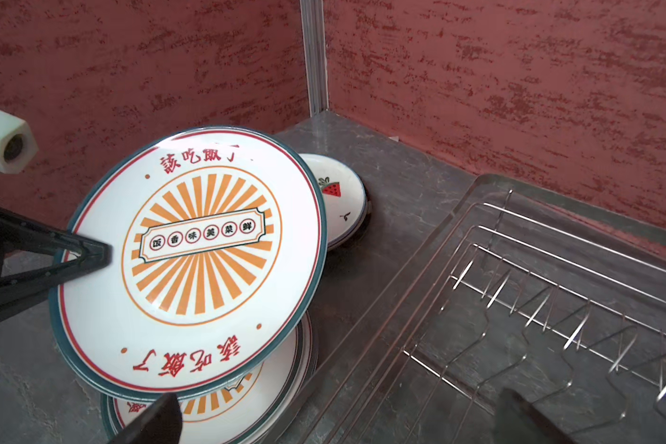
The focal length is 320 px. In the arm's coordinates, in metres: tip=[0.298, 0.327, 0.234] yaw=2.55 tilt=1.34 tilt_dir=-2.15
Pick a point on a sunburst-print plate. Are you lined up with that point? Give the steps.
Sunburst-print plate: at (206, 211)
Spot straight below the gripper: below the picture
Gap right in the picture ≈ -0.091 m
Gap up in the picture ≈ 0.148 m
Picture right, in the arm's axes = (cos(yaw), sin(yaw)) = (cos(2.55), sin(2.55)) = (-0.830, 0.558)
Picture up, in the arm's axes = (-sin(yaw), cos(yaw)) = (-0.558, -0.830)
Move = gap right × picture right + gap up × picture up = -0.091 × (-0.830, 0.558) + 0.148 × (-0.558, -0.830) = (-0.007, -0.174) m
New position = tip + move = (0.298, 0.327) + (-0.007, -0.174) = (0.291, 0.153) m
Length of the move = √((-0.007)² + (-0.174)²) = 0.174 m
Lined up (within 0.02 m)? 0.174 ≥ 0.02, so no
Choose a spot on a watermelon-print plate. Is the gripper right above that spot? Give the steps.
Watermelon-print plate: at (342, 187)
Spot straight below the gripper: below the picture
Gap right in the picture ≈ 0.011 m
Gap up in the picture ≈ 0.373 m
Picture right, in the arm's axes = (cos(yaw), sin(yaw)) = (cos(2.55), sin(2.55)) = (-0.830, 0.558)
Picture up, in the arm's axes = (-sin(yaw), cos(yaw)) = (-0.558, -0.830)
Move = gap right × picture right + gap up × picture up = 0.011 × (-0.830, 0.558) + 0.373 × (-0.558, -0.830) = (-0.217, -0.303) m
New position = tip + move = (0.298, 0.327) + (-0.217, -0.303) = (0.081, 0.024) m
Length of the move = √((-0.217)² + (-0.303)²) = 0.373 m
Lined up (within 0.02 m)? 0.373 ≥ 0.02, so no
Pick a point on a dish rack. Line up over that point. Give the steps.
Dish rack: at (528, 303)
Spot straight below the gripper: below the picture
Gap right in the picture ≈ 0.215 m
Gap up in the picture ≈ 0.187 m
Picture right, in the arm's axes = (cos(yaw), sin(yaw)) = (cos(2.55), sin(2.55)) = (-0.830, 0.558)
Picture up, in the arm's axes = (-sin(yaw), cos(yaw)) = (-0.558, -0.830)
Move = gap right × picture right + gap up × picture up = 0.215 × (-0.830, 0.558) + 0.187 × (-0.558, -0.830) = (-0.283, -0.035) m
New position = tip + move = (0.298, 0.327) + (-0.283, -0.035) = (0.015, 0.292) m
Length of the move = √((-0.283)² + (-0.035)²) = 0.285 m
Lined up to begin with (within 0.02 m)? 0.285 ≥ 0.02, so no
